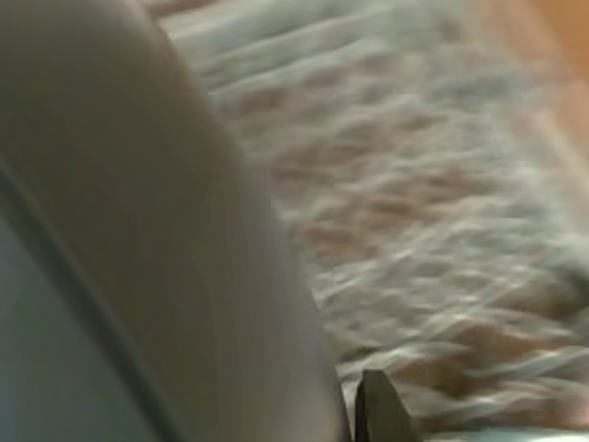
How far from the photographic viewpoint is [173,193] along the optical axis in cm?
6.4

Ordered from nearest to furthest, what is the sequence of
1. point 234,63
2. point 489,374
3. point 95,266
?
point 95,266 < point 489,374 < point 234,63

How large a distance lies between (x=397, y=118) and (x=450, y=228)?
0.318 ft

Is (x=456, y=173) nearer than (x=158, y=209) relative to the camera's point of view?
No

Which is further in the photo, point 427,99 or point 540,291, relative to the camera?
point 427,99

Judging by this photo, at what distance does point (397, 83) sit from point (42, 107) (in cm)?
47.4

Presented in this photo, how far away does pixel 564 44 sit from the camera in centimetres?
53.0

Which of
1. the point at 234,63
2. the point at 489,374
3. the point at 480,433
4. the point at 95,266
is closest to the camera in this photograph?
the point at 95,266

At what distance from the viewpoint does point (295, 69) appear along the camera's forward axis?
0.503 metres

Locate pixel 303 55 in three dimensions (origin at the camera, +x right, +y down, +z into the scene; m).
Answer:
(0.008, -0.132, 0.506)

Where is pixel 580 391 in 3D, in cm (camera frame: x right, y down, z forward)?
(19.5, 11.6, 42.9)

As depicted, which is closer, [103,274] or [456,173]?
[103,274]

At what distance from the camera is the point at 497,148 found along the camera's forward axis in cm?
48.5

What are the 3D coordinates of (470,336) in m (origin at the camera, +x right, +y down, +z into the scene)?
(0.125, 0.082, 0.450)

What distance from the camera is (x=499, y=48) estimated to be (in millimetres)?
533

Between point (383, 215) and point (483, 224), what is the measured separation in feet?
0.254

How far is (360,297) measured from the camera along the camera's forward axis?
1.472 feet

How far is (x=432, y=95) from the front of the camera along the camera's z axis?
50.4 cm

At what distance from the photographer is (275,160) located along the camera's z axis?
18.86 inches

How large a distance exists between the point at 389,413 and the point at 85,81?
52 mm

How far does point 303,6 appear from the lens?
19.62 inches

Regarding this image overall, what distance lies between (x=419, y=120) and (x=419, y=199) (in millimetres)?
65
